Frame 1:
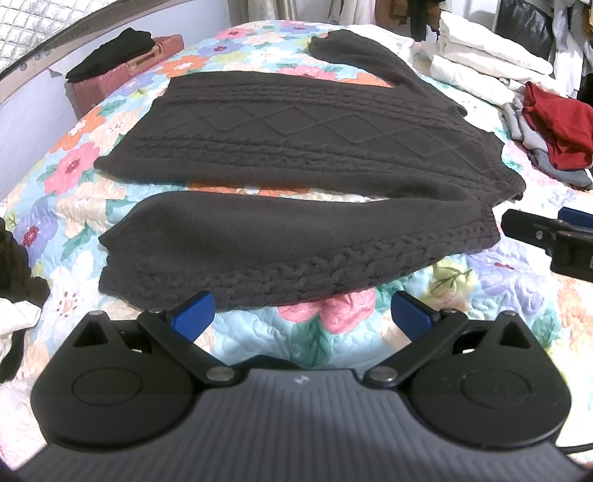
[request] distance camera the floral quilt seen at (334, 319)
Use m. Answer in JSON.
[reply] {"result_m": 0.275}
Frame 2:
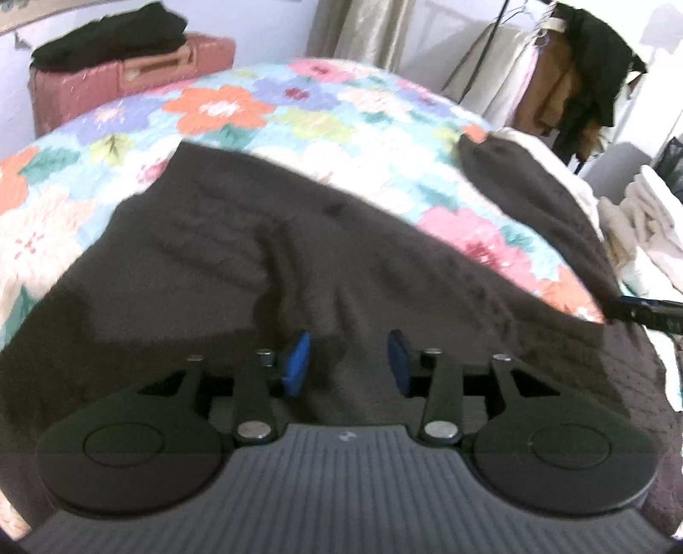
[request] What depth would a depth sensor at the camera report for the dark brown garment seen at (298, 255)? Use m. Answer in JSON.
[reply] {"result_m": 0.218}
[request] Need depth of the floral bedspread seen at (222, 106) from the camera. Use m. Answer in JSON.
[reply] {"result_m": 0.394}
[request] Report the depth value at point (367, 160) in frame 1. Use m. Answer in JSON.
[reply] {"result_m": 0.411}
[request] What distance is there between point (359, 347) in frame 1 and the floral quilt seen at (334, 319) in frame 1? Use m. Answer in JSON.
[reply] {"result_m": 0.040}
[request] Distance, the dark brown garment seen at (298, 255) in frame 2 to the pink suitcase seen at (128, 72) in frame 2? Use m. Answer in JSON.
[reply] {"result_m": 0.493}
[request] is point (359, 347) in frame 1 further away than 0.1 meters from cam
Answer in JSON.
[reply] {"result": true}
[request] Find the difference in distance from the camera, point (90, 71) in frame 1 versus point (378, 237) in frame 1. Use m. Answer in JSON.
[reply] {"result_m": 0.269}
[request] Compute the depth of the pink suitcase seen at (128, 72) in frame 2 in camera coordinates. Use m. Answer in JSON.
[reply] {"result_m": 0.367}
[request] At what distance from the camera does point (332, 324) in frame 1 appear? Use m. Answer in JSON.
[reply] {"result_m": 0.272}
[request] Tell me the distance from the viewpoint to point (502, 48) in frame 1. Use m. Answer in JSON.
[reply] {"result_m": 0.475}
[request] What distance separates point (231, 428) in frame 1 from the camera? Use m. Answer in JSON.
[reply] {"result_m": 0.045}
